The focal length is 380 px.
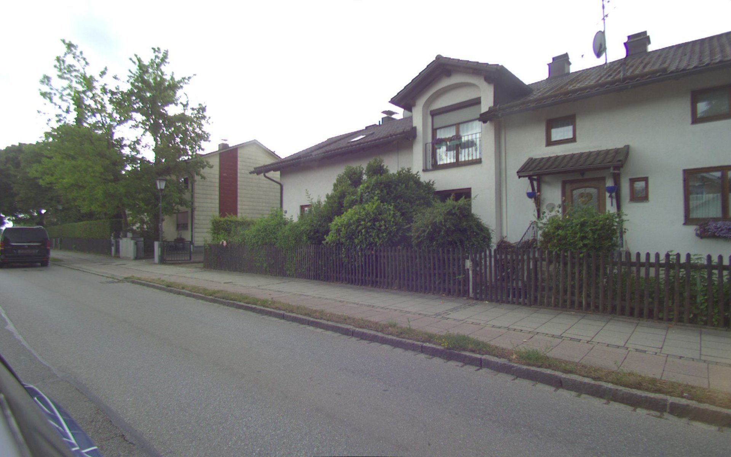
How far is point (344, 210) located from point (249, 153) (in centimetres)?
2125

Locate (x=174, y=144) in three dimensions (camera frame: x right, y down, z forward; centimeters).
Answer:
(-1249, -543, 2569)

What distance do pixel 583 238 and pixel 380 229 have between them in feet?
14.8

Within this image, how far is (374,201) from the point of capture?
10.4 m

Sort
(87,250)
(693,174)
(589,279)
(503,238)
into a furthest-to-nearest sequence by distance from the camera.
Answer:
(87,250) → (503,238) → (693,174) → (589,279)

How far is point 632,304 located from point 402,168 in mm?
7311

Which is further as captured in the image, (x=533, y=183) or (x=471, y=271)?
(x=533, y=183)

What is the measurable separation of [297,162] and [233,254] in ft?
17.1

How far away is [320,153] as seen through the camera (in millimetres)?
17180

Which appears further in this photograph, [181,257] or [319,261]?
[181,257]

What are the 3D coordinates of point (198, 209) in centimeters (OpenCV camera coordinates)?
(-1152, -123, 2704)

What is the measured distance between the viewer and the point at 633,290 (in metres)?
5.92

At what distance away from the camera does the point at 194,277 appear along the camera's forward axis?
42.6ft

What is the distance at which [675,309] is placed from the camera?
18.2ft

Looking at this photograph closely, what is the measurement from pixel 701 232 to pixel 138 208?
27.6m

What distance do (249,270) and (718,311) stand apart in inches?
470

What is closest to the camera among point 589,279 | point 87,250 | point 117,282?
point 589,279

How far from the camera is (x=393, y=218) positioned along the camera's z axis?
33.3ft

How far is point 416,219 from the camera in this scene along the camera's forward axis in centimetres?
912

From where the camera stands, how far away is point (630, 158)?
9579 mm

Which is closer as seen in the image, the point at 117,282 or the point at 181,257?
the point at 117,282

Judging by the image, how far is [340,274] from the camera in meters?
12.1

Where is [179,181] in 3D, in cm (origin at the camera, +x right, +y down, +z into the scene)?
(-1394, -344, 2940)
